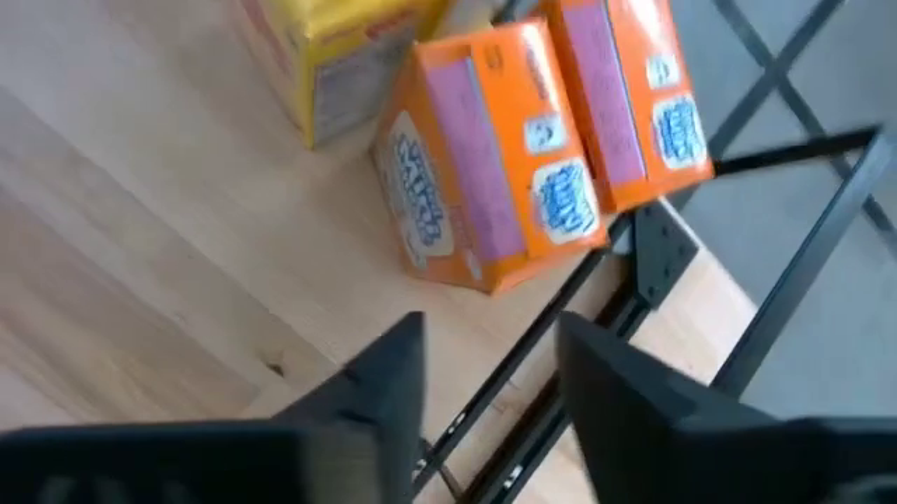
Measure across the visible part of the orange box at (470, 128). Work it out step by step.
Physical size ≈ 7.1 cm
Opposite edges: (446, 39), (514, 283)
Size in pixels = √((514 − 446)² + (283 − 39)²) = 253 px
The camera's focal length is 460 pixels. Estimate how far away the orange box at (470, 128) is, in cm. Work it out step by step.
Distance from the camera = focal length × physical size / size in pixels = 460 × 7.1 / 253 = 12.9 cm
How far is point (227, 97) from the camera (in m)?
0.220
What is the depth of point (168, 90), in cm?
21.3
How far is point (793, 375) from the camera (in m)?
1.566
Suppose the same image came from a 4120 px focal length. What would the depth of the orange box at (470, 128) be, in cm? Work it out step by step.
Distance from the camera = focal length × physical size / size in pixels = 4120 × 7.1 / 253 = 115.6 cm
